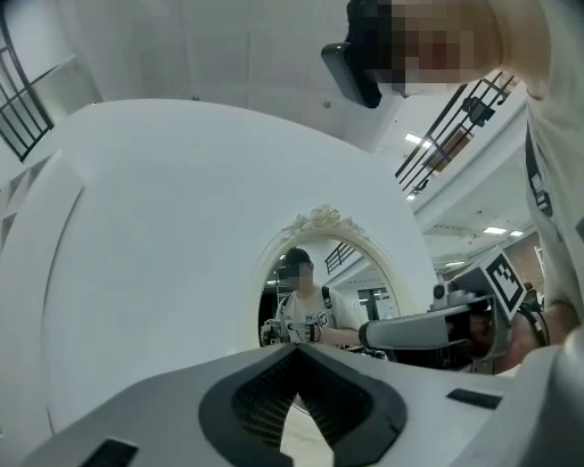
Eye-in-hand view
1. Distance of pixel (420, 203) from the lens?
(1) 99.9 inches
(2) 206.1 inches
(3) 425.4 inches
1
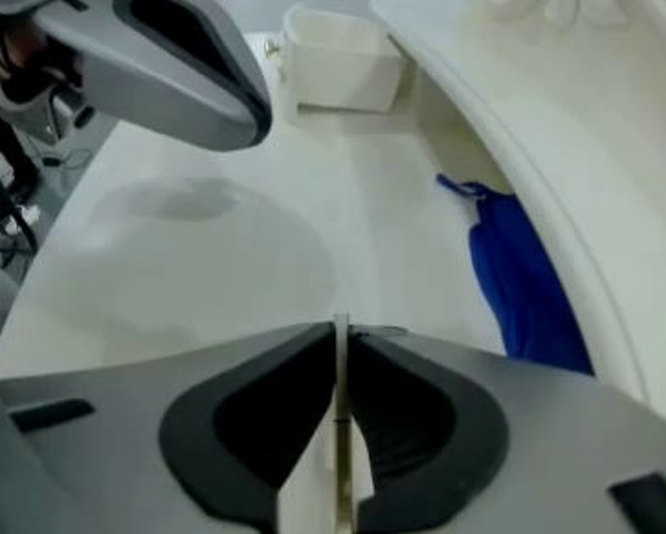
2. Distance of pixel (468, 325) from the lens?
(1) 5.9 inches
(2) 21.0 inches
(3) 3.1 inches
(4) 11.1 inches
1
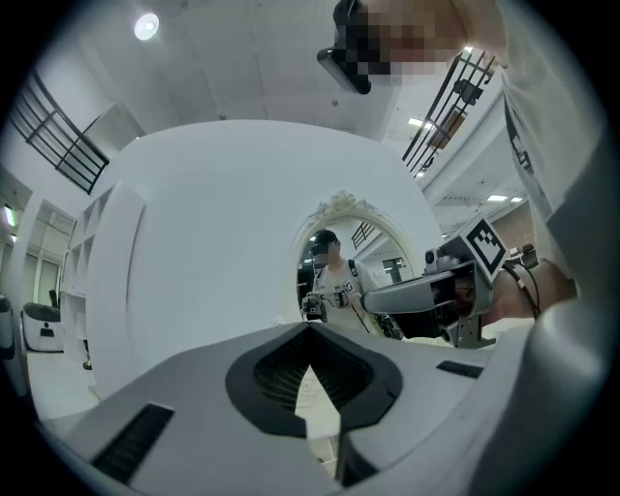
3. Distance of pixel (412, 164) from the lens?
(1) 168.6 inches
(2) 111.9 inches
2
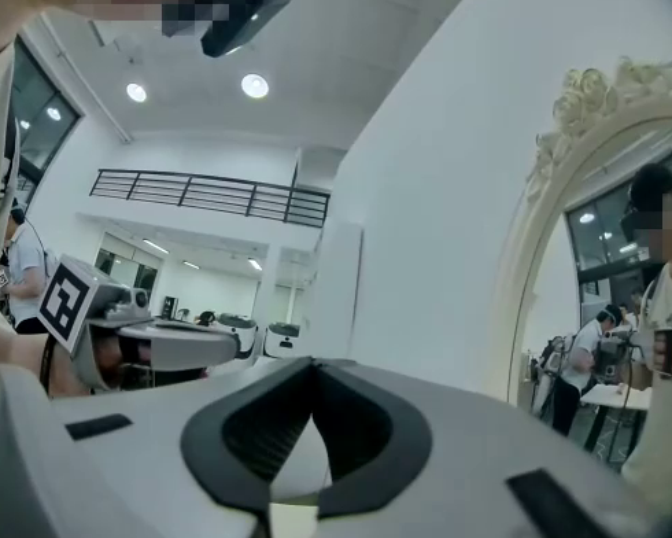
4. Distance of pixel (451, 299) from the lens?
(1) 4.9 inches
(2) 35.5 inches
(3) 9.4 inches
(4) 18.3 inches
4
